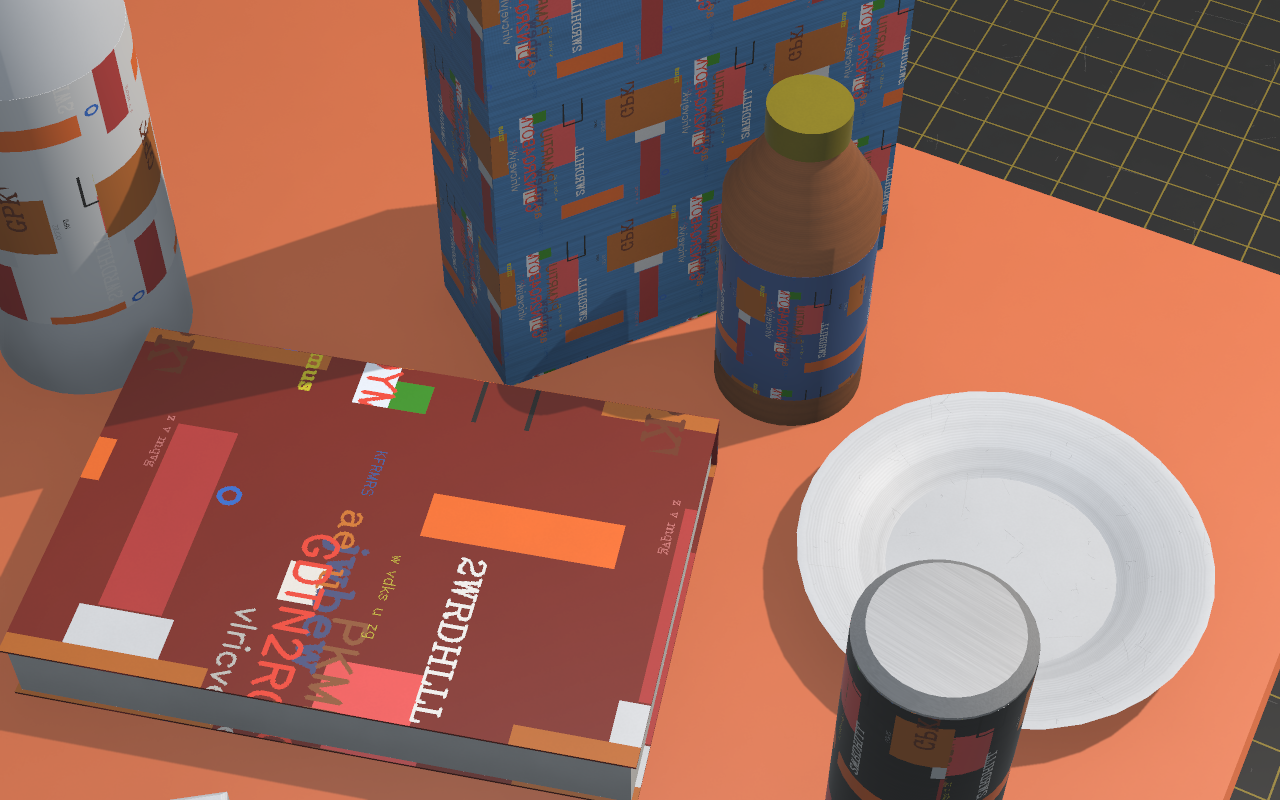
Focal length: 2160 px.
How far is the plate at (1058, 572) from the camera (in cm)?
75.4
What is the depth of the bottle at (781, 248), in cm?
77.0
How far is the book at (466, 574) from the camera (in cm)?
75.9
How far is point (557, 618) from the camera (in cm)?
73.1
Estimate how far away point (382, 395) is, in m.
0.794
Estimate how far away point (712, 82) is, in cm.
76.2
